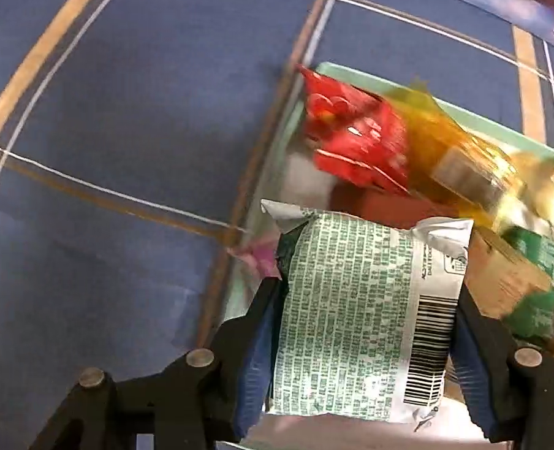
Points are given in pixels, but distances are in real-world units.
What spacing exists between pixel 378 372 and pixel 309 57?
0.238m

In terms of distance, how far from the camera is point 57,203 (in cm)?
22.3

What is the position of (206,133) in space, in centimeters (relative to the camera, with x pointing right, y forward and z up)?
(-4.8, 24.3, 5.9)

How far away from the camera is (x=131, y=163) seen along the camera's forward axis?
23.4cm

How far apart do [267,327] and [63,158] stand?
21.1 cm

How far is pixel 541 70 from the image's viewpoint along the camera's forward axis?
0.941 ft

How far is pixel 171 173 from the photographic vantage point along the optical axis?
0.234 metres

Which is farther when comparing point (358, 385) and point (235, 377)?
point (358, 385)

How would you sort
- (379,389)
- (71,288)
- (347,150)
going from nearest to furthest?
(379,389) < (347,150) < (71,288)

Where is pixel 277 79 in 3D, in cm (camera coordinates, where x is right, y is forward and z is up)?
(-0.3, 25.9, 10.4)

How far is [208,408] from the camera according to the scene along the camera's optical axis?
0.242 ft

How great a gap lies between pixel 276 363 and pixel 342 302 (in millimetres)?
27

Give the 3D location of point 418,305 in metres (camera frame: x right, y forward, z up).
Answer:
(0.040, 0.101, -0.024)

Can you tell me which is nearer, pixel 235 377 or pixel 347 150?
pixel 235 377

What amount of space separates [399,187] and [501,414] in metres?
0.162

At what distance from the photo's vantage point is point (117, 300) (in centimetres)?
21.0

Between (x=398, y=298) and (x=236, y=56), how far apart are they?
0.229 meters

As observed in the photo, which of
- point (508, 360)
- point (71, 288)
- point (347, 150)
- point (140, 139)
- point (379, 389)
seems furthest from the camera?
point (140, 139)

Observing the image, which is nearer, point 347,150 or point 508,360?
point 508,360

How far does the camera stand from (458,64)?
0.909 ft

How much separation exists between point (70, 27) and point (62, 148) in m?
0.126

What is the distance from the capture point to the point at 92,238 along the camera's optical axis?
0.219 meters

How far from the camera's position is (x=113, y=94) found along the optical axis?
24.8 centimetres
